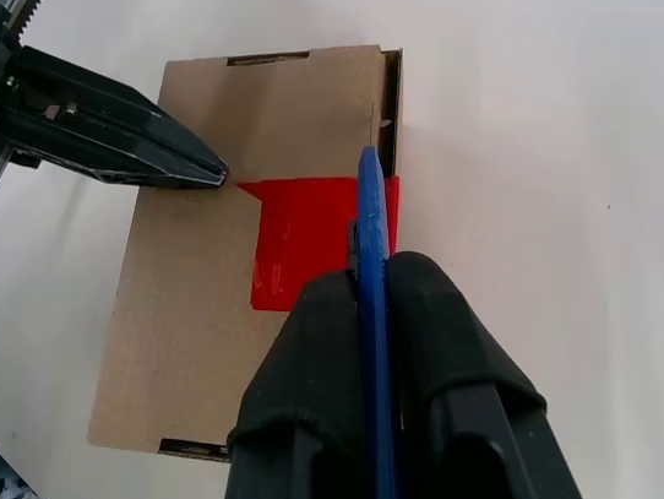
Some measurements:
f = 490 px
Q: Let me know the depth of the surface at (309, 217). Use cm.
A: 16 cm
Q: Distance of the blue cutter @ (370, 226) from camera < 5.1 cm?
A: no
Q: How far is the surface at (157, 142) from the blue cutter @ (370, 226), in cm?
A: 10 cm
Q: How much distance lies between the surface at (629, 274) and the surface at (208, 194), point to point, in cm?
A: 16 cm
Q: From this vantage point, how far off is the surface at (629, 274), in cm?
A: 18 cm
